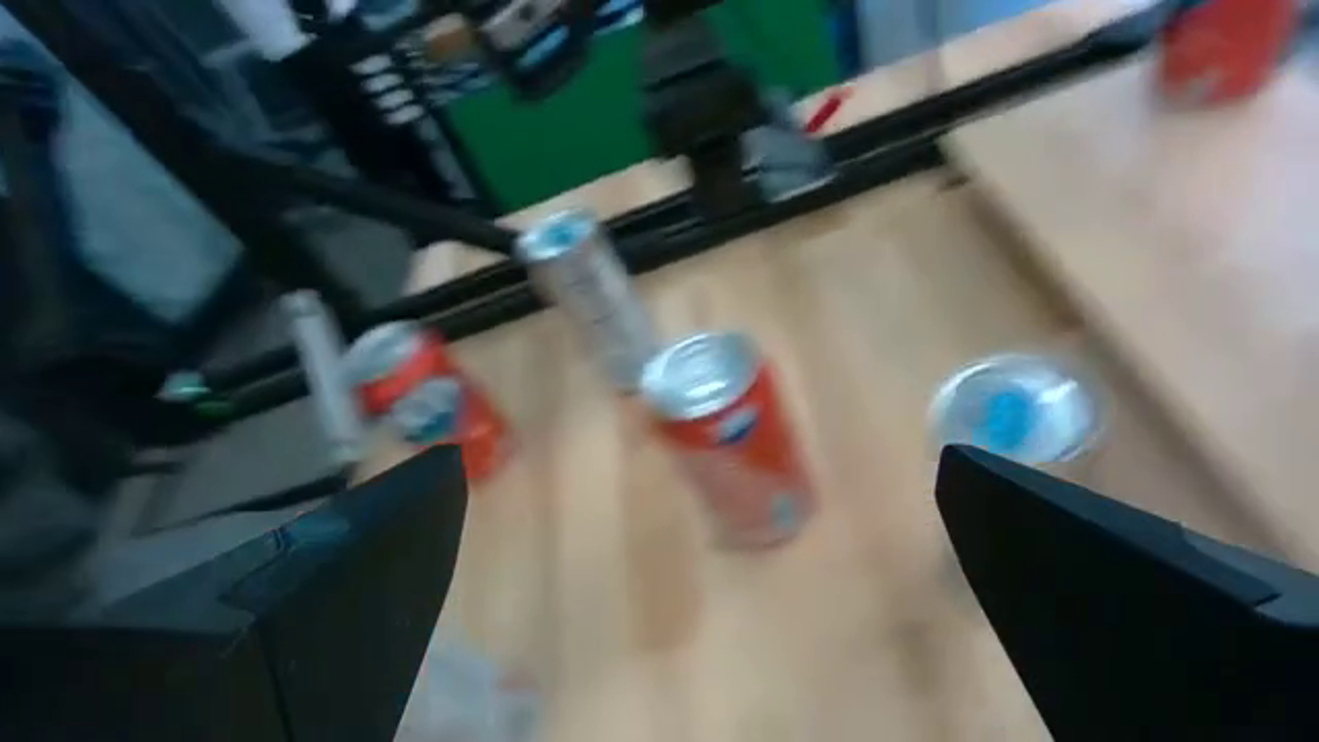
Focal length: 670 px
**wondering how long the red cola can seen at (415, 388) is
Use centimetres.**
12.9

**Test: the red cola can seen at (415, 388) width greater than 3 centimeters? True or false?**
true

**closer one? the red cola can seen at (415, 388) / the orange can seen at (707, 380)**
orange can

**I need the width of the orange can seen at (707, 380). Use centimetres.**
5.4

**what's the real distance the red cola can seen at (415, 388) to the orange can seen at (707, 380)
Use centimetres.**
21.3

